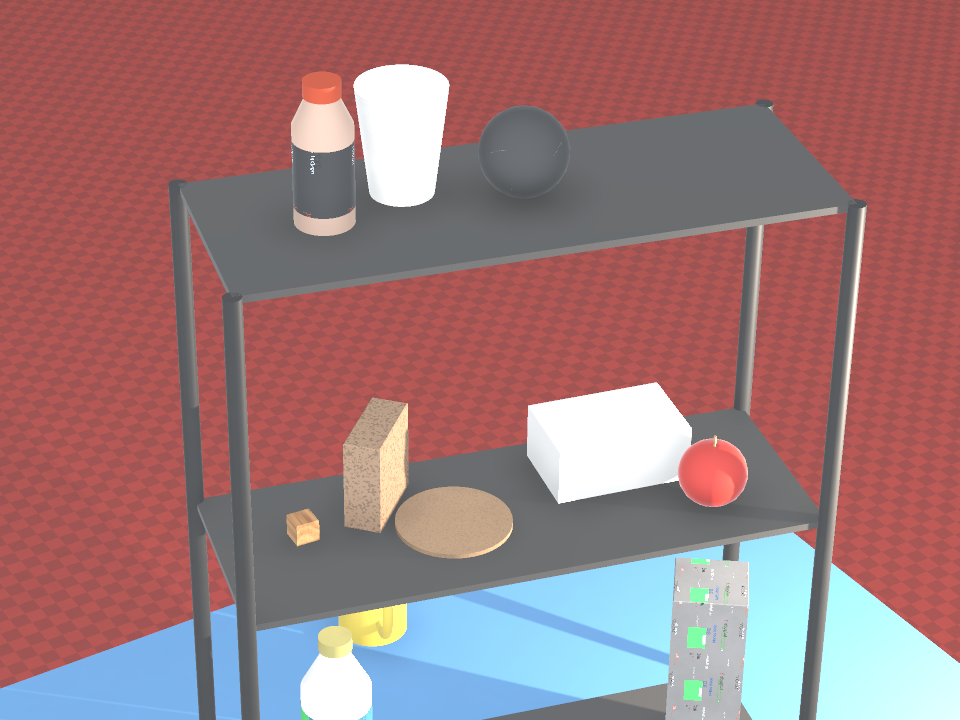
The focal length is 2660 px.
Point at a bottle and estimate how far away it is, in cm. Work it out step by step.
Pixel: (336, 681)
Endpoints: (307, 673), (365, 673)
Size in the image = 365 − 307 = 58 px
True size ≈ 5.1 cm
Distance = focal length × true size ÷ size in the image = 2660 × 5.1 ÷ 58 = 233.9 cm
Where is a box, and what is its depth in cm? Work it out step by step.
Pixel: (607, 442)
Endpoints: (528, 457), (690, 427)
Size in the image = √((690 − 528)² + (457 − 427)²) = 165 px
True size ≈ 14.5 cm
Distance = focal length × true size ÷ size in the image = 2660 × 14.5 ÷ 165 = 233.8 cm
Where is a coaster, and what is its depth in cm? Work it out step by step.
Pixel: (453, 522)
Endpoints: (395, 522), (512, 522)
Size in the image = 512 − 395 = 117 px
True size ≈ 9.9 cm
Distance = focal length × true size ÷ size in the image = 2660 × 9.9 ÷ 117 = 225.1 cm
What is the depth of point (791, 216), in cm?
209.0
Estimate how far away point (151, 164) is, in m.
5.390
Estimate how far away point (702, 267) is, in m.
5.055
